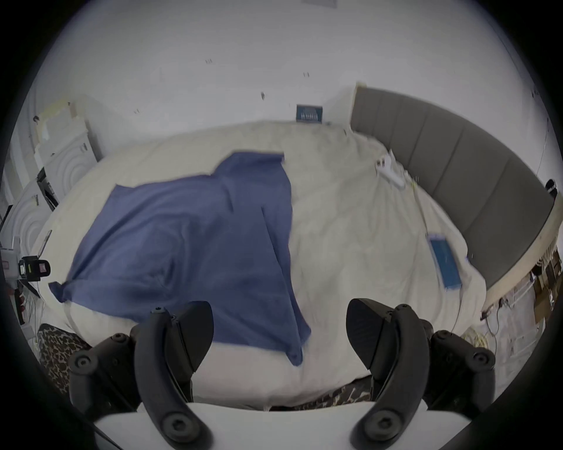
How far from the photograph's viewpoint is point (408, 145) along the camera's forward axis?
1.480ft

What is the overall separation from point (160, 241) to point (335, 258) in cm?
35.2

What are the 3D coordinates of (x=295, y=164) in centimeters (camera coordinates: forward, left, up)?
(49.3, -4.1, 19.0)

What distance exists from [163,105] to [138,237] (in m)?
1.117

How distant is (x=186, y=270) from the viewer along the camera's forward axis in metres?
0.254

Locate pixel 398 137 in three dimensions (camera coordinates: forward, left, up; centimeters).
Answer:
(50.2, -46.5, 35.2)

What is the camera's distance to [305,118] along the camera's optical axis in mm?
986

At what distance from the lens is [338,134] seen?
0.737 m

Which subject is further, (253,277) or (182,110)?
(182,110)

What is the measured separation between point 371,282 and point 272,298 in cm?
17.1

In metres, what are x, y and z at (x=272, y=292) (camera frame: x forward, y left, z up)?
(0.242, 0.015, -0.103)

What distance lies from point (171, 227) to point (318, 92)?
1.137 m

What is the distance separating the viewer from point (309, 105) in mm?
919

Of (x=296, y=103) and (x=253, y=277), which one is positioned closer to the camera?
(x=253, y=277)

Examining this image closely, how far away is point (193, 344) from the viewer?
65 millimetres

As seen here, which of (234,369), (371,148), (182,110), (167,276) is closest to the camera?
(234,369)

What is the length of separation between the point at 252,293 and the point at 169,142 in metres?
0.967

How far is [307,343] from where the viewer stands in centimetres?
19.6

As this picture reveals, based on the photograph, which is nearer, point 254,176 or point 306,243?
point 306,243

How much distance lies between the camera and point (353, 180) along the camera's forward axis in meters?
0.441

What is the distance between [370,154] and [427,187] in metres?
0.266

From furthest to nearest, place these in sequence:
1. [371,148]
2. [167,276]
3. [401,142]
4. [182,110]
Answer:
1. [182,110]
2. [371,148]
3. [401,142]
4. [167,276]

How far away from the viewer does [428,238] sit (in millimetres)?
306
